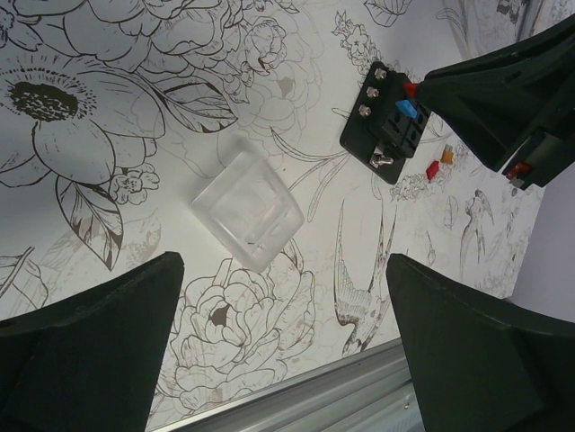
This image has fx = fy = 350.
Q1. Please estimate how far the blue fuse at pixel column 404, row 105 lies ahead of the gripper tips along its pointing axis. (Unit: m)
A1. 0.154

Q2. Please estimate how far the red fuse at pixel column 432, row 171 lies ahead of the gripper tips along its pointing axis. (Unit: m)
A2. 0.185

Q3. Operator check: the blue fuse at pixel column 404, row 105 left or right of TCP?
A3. right

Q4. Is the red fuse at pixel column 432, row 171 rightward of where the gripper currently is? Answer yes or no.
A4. yes

